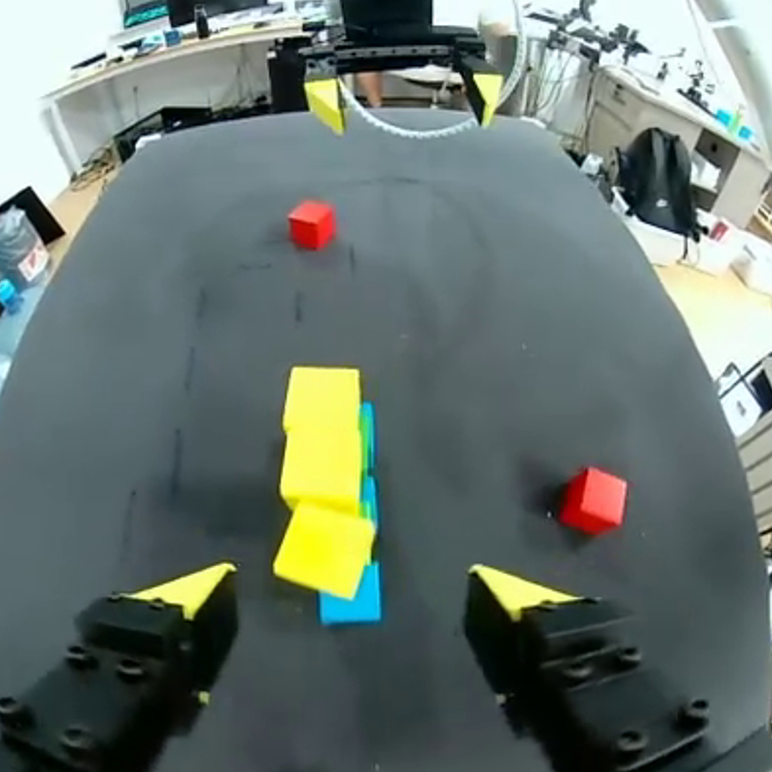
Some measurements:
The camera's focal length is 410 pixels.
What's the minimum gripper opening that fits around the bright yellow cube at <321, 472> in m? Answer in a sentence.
Side to side, the width of the bright yellow cube at <321, 472> is about 0.032m.
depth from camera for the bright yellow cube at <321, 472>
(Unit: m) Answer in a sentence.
The bright yellow cube at <321, 472> lies at roughly 0.164m from the camera.
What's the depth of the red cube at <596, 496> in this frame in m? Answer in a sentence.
Measured from the camera, the red cube at <596, 496> is 0.214m away.
